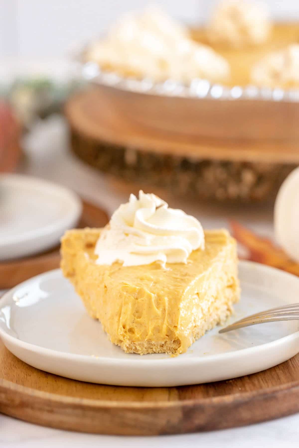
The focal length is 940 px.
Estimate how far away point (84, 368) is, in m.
0.406
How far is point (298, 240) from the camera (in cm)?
55.3
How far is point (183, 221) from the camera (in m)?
0.475
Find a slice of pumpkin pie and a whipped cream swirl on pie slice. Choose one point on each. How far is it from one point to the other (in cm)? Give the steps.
Slice of pumpkin pie: at (152, 276), depth ≈ 44.0 cm
Whipped cream swirl on pie slice: at (148, 234), depth ≈ 46.5 cm
Offset across the image ≈ 1.9 cm
Depth offset = 46.5 − 44.0 = 2.5 cm
Distance = √(offset across the image² + depth offset²) = √(1.9² + 2.5²) = 3.1 cm
